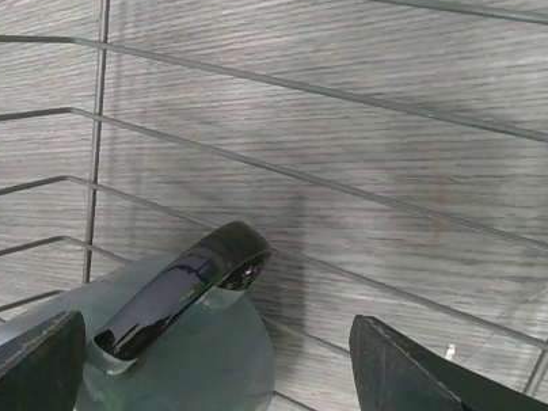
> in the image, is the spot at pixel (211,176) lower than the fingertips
no
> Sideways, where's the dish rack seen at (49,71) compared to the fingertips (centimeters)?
left 8.5 cm
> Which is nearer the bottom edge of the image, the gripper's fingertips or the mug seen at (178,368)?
the mug seen at (178,368)
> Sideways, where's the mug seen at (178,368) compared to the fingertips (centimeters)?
left 1.2 cm
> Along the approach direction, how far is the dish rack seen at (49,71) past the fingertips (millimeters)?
159 mm
